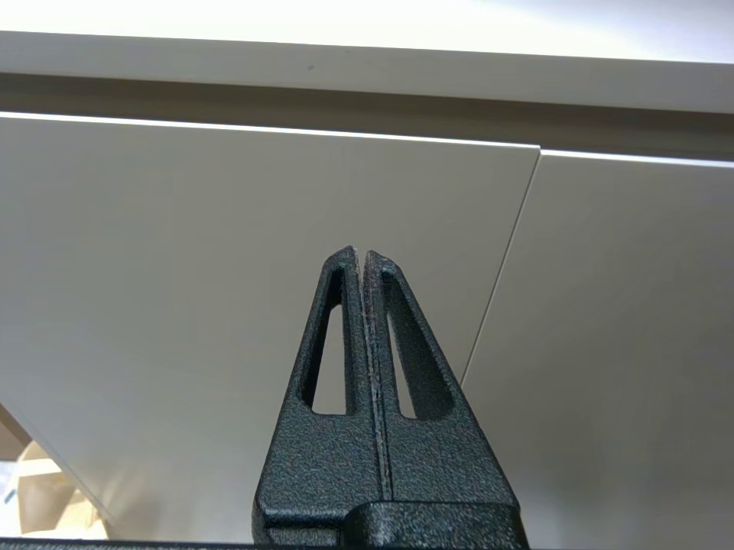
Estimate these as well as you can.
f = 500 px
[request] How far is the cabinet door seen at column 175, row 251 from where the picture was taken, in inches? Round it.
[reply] 14 in
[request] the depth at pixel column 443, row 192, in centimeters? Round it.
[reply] 31 cm
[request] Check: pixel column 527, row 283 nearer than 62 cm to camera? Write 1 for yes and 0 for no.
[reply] 1
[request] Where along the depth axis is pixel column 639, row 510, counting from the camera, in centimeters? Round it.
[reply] 60 cm
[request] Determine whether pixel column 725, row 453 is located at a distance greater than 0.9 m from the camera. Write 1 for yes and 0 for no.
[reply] 0
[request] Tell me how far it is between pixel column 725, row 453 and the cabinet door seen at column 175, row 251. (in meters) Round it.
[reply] 0.53 m
